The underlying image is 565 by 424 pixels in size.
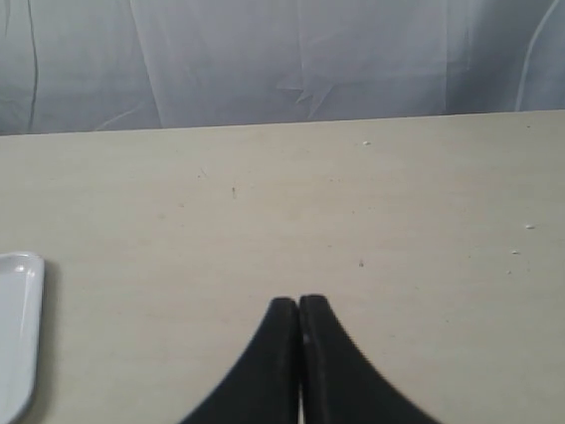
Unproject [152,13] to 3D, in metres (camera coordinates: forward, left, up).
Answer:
(0.737, 0.194, 0.297)

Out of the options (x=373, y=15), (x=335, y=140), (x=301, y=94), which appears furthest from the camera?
(x=301, y=94)

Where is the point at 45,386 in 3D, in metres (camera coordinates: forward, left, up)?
(0.329, 0.155, -0.114)

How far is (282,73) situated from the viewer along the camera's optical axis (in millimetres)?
758

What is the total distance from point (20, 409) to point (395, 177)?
386mm

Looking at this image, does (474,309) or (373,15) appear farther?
(373,15)

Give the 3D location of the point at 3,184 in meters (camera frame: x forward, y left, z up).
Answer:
(0.568, 0.316, 0.031)

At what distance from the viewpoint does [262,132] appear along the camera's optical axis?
643 millimetres

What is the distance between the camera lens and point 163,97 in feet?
2.64

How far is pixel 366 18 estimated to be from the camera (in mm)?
702

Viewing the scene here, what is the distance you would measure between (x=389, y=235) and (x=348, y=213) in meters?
0.05

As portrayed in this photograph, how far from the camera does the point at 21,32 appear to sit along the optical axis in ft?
2.55

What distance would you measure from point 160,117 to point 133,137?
18.1cm

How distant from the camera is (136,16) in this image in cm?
74.2

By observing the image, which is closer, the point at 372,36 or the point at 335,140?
the point at 335,140

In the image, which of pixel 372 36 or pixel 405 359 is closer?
pixel 405 359

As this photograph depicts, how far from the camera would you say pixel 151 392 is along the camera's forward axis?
319 mm

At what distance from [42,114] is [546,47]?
2.648 feet

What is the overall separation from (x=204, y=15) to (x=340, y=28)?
7.99 inches

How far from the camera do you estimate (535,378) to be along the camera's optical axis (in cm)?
30.7

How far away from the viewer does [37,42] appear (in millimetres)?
783

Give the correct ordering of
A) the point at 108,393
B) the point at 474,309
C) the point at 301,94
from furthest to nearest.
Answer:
the point at 301,94, the point at 474,309, the point at 108,393

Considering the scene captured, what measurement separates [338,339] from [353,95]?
0.71m
